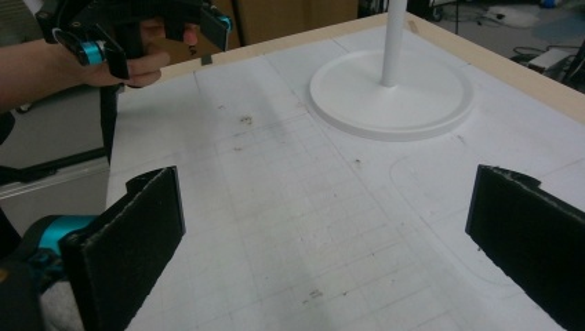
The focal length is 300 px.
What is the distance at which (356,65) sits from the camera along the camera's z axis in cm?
43.6

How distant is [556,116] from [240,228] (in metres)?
0.359

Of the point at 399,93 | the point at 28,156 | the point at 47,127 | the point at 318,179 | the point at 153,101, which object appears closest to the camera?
the point at 318,179

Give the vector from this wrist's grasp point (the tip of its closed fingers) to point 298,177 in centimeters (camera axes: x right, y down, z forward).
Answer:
(-0.2, 0.3, 19.1)

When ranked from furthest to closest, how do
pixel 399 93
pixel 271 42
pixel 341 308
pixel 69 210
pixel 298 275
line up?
pixel 69 210, pixel 271 42, pixel 399 93, pixel 298 275, pixel 341 308

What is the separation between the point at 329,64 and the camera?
1.463 ft

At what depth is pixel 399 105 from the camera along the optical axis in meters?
0.357

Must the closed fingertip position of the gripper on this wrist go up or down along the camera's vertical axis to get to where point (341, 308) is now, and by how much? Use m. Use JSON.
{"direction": "down", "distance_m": 0.092}

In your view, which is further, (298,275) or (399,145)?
(399,145)

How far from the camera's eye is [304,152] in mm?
329

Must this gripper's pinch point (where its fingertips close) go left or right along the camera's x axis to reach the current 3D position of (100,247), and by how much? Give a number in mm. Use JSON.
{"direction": "left", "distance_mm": 46}

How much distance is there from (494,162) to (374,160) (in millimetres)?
114

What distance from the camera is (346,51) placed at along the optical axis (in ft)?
1.615

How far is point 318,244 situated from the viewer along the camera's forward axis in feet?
0.811

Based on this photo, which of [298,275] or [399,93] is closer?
[298,275]

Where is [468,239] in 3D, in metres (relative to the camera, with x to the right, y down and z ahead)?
(0.140, 0.058, 0.236)

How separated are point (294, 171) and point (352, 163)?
0.060 metres

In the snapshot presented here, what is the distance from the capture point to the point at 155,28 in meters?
0.306

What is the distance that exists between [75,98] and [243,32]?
1094 millimetres

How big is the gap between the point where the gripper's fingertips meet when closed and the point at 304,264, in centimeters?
14.2

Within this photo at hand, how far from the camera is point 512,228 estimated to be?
0.075 m

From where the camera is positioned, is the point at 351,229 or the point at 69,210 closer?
the point at 351,229

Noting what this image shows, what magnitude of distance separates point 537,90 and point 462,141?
16.4cm

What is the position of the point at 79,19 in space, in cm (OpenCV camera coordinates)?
(-16.4, -11.3, 22.8)

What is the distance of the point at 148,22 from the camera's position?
0.969ft

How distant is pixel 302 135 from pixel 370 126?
7.7 centimetres

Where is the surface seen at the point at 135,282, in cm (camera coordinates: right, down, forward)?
(-3.6, 2.6, 6.8)
